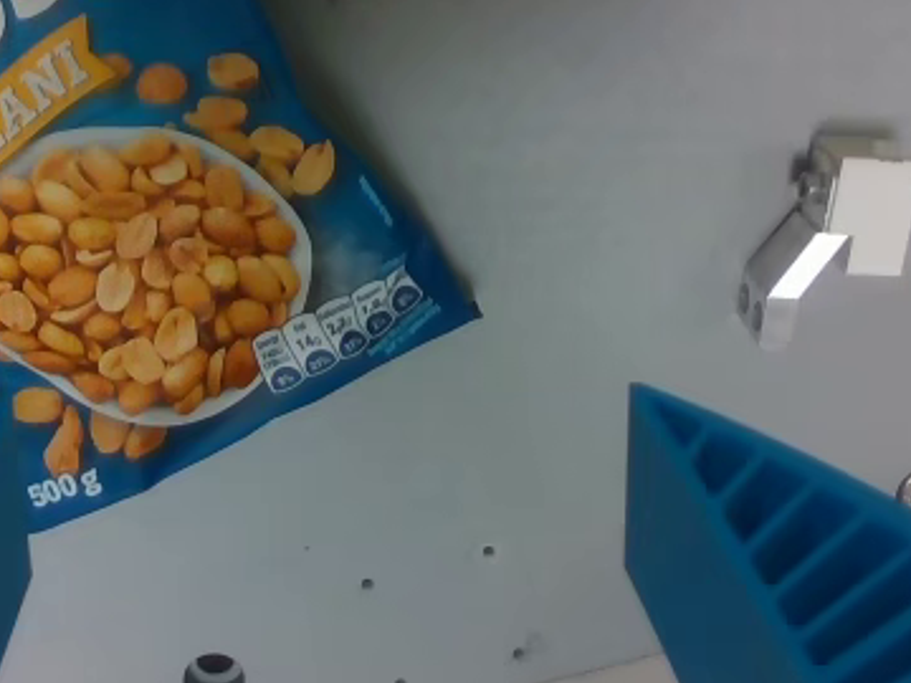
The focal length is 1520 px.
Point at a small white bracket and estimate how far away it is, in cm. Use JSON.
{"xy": [833, 226], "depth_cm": 37.9}
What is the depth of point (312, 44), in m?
0.38
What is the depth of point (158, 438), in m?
0.40
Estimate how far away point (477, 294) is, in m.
0.41
